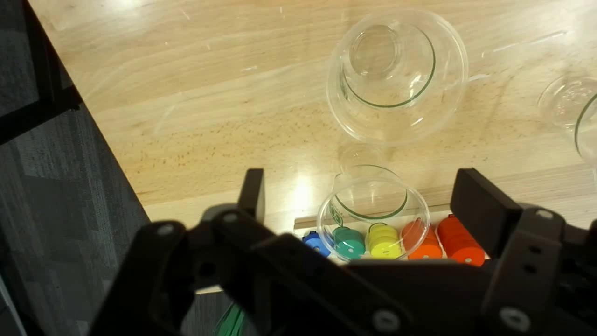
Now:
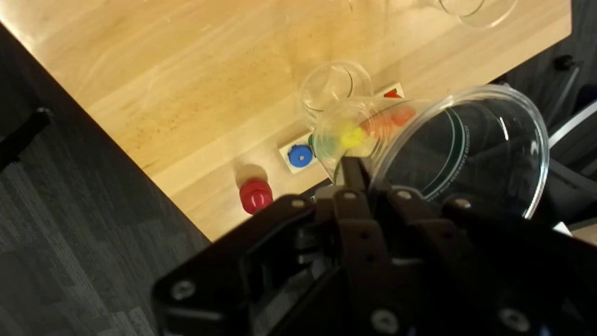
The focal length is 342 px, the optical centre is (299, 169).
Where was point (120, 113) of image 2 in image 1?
[127, 130]
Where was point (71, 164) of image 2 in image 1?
hidden
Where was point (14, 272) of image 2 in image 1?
[53, 199]
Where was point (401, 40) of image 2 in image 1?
[499, 156]
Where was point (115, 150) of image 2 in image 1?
hidden
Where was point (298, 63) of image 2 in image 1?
[351, 142]
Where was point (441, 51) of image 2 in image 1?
[550, 186]
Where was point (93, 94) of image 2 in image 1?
[104, 100]
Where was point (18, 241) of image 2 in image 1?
[64, 174]
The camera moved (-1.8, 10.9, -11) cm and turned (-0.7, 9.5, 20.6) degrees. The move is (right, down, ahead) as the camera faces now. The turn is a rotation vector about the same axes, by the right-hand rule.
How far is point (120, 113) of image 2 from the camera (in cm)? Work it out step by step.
In image 1: (127, 130)
Lens distortion: small
Without the rotation = (127, 130) rotated by (0.7, -9.5, -20.6) degrees = (46, 202)
Disparity in y = 202 - 113 = 89 px
Pixels from centre = 202 - 169 = 33 px
Depth = (focal length * move down - pixels from centre * move ahead) / disparity = (342 * 10.9 - 33 * (-11)) / 89 = (3727.8 - (-363)) / 89 = 4090.8 / 89 = 46.0 cm
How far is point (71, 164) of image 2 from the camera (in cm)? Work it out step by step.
In image 1: hidden, so can't triangulate
Depth ≈ 136.9 cm
